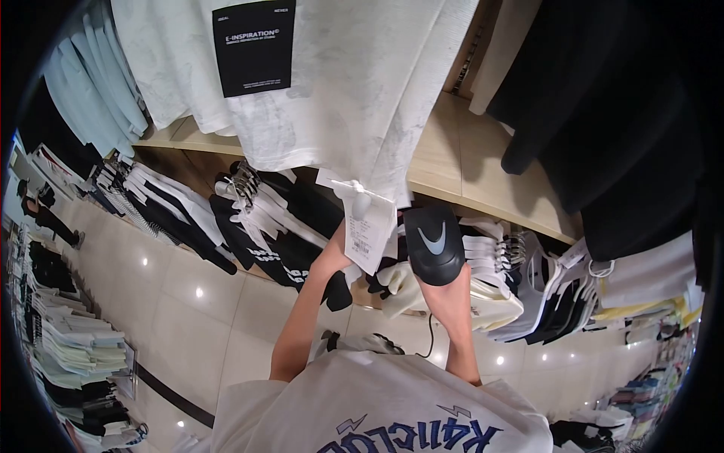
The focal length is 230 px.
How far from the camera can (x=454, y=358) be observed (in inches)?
12.81

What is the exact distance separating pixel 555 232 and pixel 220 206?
0.875 metres

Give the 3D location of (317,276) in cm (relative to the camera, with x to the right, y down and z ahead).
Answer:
(-6.6, 7.0, 36.4)

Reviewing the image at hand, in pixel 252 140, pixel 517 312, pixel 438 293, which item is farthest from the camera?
pixel 517 312

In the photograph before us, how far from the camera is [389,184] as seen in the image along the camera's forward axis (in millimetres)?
167

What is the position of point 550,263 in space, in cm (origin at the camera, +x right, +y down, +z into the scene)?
(73.3, 11.6, 65.2)

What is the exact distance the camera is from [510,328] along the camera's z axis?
76.0 centimetres

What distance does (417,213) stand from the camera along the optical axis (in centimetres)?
28.8

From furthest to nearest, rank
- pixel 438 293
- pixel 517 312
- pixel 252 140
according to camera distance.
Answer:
1. pixel 517 312
2. pixel 438 293
3. pixel 252 140

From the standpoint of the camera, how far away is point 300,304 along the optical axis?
0.369m

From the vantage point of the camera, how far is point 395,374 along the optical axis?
0.316 metres

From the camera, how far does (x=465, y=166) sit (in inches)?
14.17

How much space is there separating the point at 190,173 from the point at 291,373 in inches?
45.32

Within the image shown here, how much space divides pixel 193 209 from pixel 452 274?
2.761 ft

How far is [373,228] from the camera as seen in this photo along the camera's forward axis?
24.8cm

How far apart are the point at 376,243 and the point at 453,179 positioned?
18.1cm

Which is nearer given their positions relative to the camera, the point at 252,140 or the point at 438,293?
the point at 252,140

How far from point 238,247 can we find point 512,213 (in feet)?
2.678

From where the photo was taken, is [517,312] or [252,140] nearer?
[252,140]

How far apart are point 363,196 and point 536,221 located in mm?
366

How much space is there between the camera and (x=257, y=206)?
0.501 metres

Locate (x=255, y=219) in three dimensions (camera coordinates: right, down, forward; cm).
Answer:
(-23.6, -3.0, 49.3)
